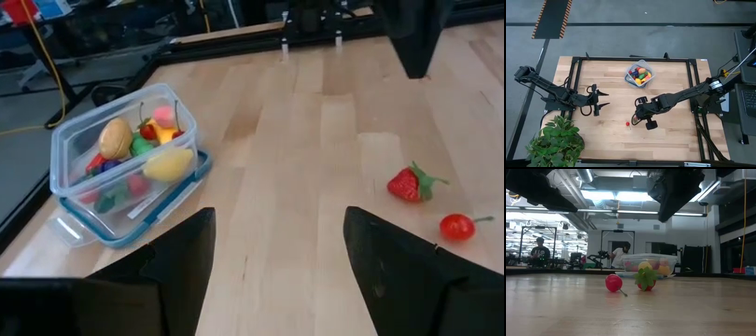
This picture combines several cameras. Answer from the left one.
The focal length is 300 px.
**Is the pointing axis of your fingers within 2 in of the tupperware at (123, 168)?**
No

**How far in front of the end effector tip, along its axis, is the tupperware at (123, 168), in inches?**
7.7 in

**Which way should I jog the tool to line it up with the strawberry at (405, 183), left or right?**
Right

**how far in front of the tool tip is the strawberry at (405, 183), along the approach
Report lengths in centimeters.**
17.4 cm

